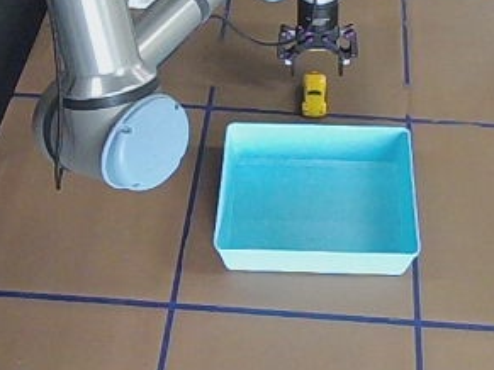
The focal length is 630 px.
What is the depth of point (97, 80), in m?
0.70
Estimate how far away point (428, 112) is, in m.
1.25
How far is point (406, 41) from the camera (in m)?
1.35
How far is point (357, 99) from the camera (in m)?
1.27
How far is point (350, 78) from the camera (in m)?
1.30
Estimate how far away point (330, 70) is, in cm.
130.2
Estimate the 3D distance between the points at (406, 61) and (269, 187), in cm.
41.9
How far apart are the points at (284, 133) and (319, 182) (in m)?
0.11
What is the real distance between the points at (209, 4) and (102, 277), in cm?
48.8
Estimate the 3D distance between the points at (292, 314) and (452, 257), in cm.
29.0
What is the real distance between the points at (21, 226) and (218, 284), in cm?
37.1
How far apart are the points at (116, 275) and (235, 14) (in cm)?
64.0
